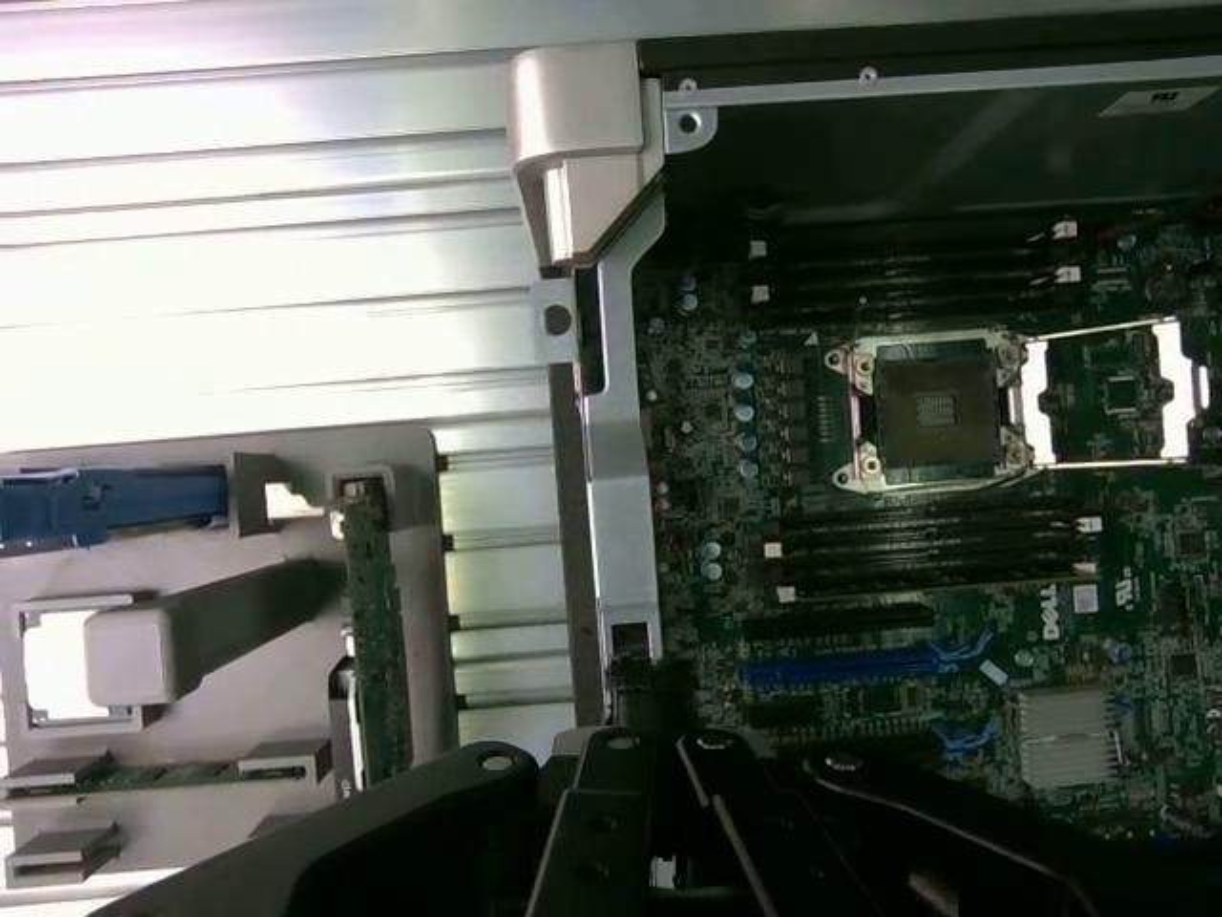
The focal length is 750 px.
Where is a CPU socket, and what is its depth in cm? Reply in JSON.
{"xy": [936, 405], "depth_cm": 35.3}
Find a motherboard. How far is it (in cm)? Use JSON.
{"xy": [936, 472], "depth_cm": 35.4}
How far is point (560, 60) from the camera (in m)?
0.203
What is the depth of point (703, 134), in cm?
20.6
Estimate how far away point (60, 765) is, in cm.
35.3
